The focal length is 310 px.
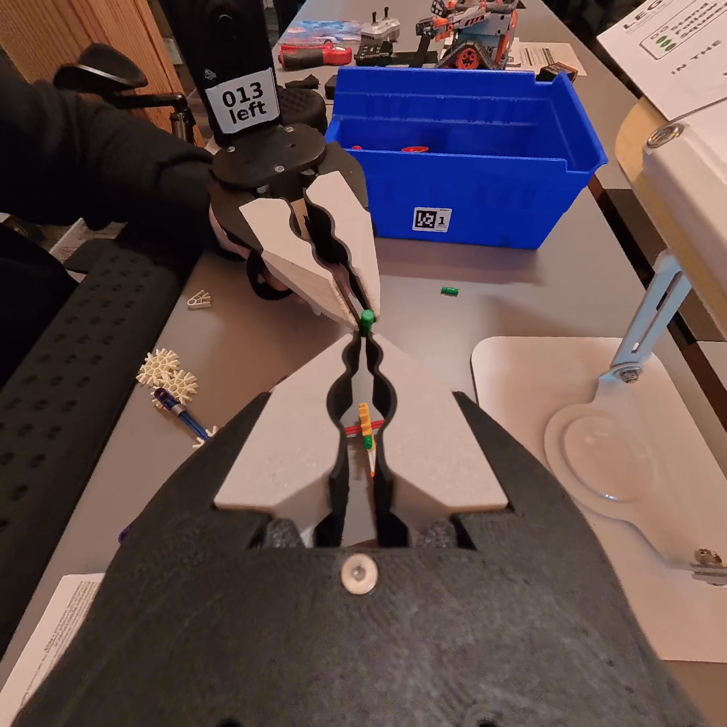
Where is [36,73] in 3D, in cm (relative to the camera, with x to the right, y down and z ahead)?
(-52.4, -46.6, 48.9)

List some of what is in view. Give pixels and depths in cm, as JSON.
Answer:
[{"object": "loose green rod", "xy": [450, 291], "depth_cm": 32.4}, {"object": "blue-purple rod", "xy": [177, 409], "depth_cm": 25.2}, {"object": "blue bin", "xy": [464, 189], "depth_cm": 30.3}]

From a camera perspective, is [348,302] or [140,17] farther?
[140,17]

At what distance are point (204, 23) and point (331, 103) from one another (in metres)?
0.556

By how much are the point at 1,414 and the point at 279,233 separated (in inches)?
11.00

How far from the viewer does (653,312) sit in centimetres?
19.6

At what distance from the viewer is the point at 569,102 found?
1.113 ft

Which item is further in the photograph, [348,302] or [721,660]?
[721,660]

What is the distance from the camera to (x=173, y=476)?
0.069 meters

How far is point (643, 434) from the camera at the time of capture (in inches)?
9.43

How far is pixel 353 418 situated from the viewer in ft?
0.847

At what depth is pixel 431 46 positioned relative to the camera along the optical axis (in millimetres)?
740

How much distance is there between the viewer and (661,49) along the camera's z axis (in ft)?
0.577

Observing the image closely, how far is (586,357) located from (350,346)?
10.40 inches

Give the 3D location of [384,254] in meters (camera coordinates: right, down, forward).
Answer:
(0.025, -0.130, 0.363)

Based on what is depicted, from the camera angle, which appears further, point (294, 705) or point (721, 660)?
point (721, 660)

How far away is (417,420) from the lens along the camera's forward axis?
84mm

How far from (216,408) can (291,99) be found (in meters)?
0.517
